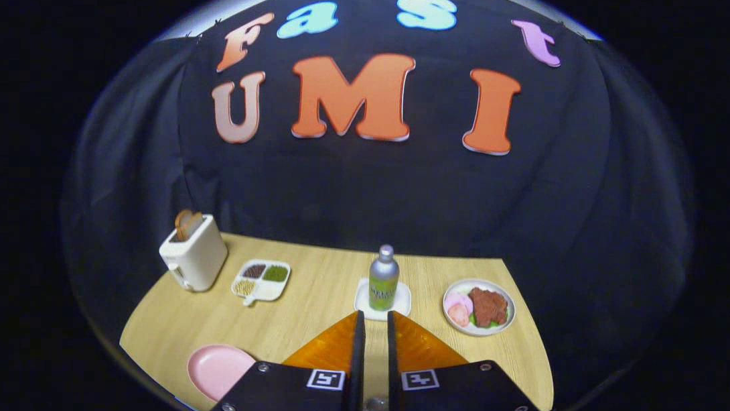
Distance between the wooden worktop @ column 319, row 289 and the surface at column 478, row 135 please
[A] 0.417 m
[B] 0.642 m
B
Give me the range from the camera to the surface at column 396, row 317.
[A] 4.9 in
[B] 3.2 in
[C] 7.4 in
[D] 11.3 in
A
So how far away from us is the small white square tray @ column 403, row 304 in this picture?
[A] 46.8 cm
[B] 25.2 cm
A
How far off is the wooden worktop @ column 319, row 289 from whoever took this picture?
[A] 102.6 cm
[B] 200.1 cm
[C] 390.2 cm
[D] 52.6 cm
D
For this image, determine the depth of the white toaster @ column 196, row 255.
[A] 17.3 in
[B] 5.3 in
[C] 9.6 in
A
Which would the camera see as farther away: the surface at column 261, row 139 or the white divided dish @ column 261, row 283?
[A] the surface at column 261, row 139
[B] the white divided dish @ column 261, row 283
A
